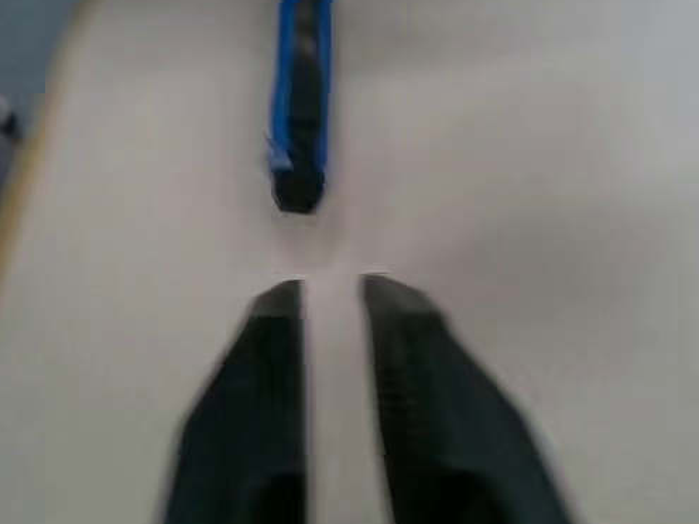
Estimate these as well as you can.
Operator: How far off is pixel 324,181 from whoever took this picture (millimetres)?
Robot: It's roughly 135 millimetres from the lens.
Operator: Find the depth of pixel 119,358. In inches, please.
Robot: Depth: 4.8 inches.
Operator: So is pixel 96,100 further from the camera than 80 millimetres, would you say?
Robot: Yes.
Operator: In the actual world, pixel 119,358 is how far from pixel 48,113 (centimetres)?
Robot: Close to 6.6 centimetres.
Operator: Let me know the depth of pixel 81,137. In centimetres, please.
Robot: It's about 13.4 centimetres away.
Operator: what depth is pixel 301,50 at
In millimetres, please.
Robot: 142 millimetres from the camera.
